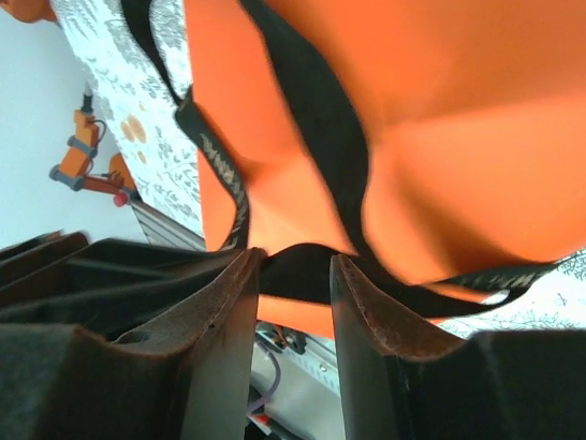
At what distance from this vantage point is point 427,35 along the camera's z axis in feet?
0.453

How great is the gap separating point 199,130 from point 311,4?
109 millimetres

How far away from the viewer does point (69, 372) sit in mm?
34

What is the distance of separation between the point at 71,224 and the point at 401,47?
2.210 ft

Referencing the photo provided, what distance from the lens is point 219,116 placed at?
23.2 centimetres

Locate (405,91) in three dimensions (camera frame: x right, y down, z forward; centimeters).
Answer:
(4.1, -4.7, 15.3)

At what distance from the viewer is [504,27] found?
4.95 inches

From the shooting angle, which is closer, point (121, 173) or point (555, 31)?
point (555, 31)

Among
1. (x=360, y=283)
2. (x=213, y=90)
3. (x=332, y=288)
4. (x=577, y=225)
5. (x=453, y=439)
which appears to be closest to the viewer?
(x=453, y=439)

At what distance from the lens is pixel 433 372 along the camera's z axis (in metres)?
0.045

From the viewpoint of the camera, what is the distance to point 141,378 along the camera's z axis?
4.8 cm

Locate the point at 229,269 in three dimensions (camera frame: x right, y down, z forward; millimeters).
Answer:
(-19, 14, 124)

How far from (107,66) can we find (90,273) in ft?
1.316

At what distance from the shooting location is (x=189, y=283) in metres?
0.154

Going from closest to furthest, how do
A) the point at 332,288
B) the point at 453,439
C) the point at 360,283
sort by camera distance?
the point at 453,439, the point at 360,283, the point at 332,288

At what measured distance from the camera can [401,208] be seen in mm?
185

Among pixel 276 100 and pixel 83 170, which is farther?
pixel 83 170

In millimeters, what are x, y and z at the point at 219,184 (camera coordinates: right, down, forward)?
(-44, -22, 255)

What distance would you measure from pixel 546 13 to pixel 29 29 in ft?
2.110

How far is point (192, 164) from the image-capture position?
0.468 metres

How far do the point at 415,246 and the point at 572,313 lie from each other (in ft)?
0.347

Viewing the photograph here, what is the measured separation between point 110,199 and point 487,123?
2.257 ft

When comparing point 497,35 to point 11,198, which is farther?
point 11,198
